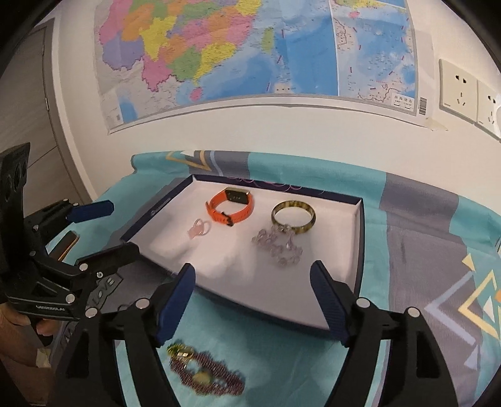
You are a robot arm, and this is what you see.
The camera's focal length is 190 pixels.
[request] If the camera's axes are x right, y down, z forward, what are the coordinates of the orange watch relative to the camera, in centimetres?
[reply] (-2.2, -3.1, 29.4)
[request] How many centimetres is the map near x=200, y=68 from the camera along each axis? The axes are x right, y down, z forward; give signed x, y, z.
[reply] (-10.1, -29.2, 28.7)
